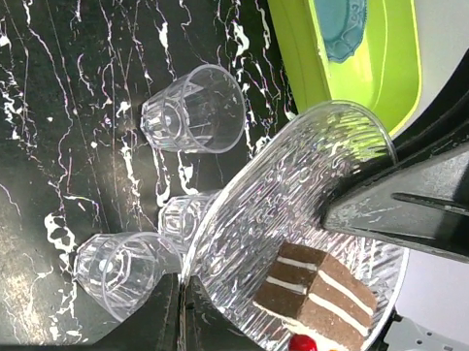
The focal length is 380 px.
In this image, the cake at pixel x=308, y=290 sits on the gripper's right.
